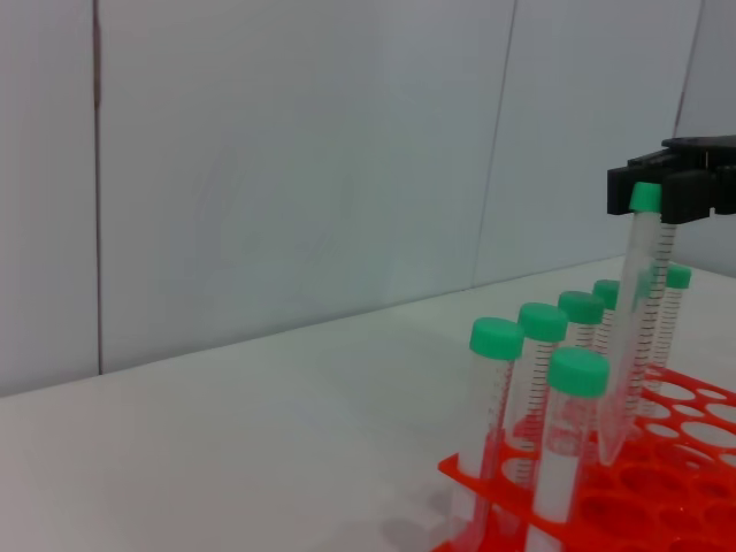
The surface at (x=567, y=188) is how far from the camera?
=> approx. 796 mm
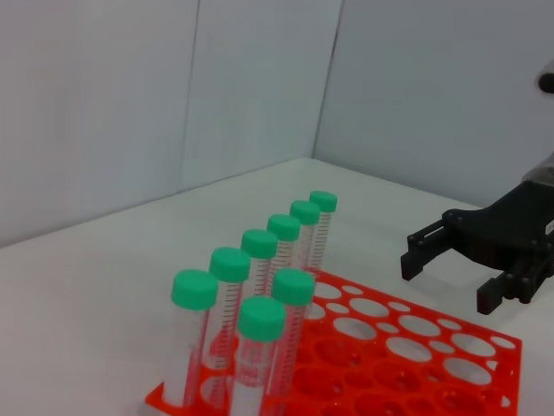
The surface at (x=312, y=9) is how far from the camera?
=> approx. 860 mm
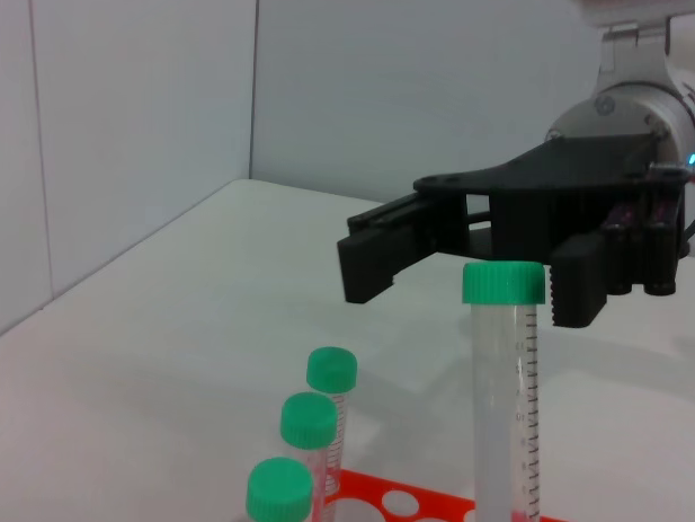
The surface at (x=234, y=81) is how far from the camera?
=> approx. 764 mm
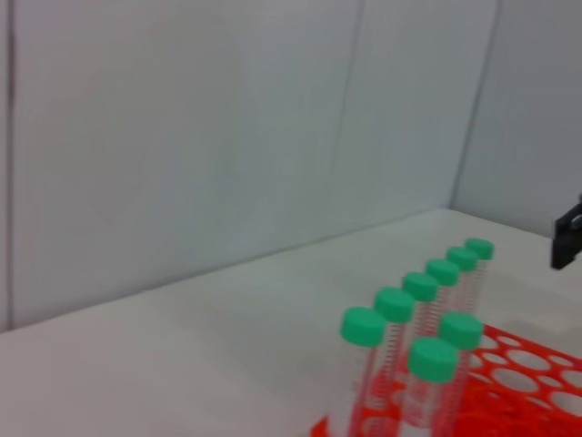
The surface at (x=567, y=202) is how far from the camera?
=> approx. 879 mm
